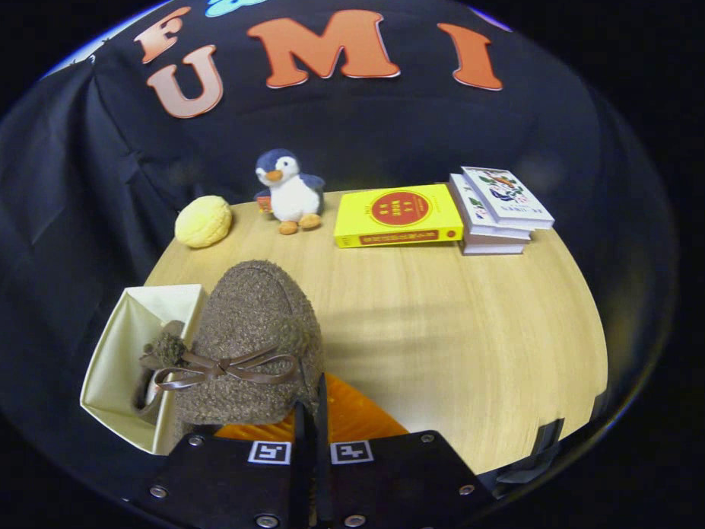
the penguin near [289, 189] depth from viewpoint	53.9 centimetres.
depth separation the open cream box near [135, 357] to the surface at [189, 222]	24.0 centimetres.
the fuzzy brown shoe near [253, 341] vs the table near [462, 333] farther	The table.
distance the surface at [305, 149] to the penguin near [289, 189]	24.4 centimetres.
point-to-point distance the books near [398, 215]–the surface at [161, 211]	97.3 centimetres.
range to the books near [398, 215]	50.5 centimetres.
farther from viewpoint the surface at [261, 139] vs the orange ribbed sole near [348, 417]	The surface at [261, 139].
